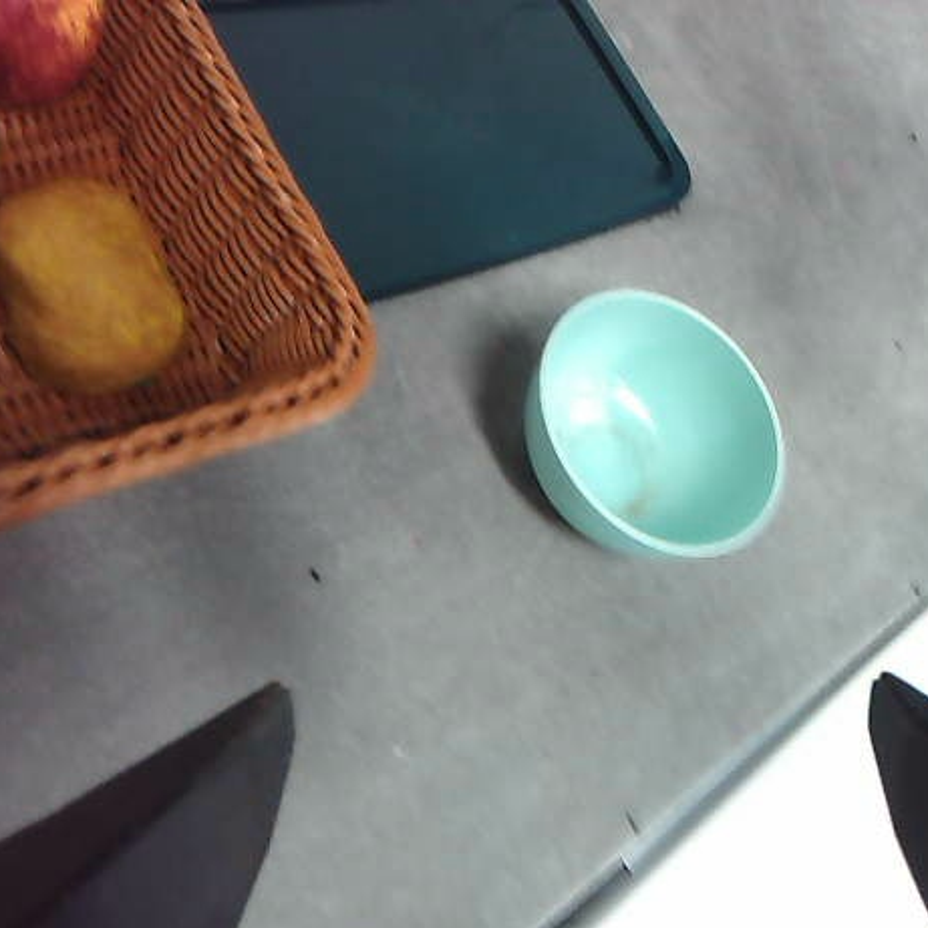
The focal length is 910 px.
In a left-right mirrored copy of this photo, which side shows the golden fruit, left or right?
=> right
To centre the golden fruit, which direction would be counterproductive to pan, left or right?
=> right
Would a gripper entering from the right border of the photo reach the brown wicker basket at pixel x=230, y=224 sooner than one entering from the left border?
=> no
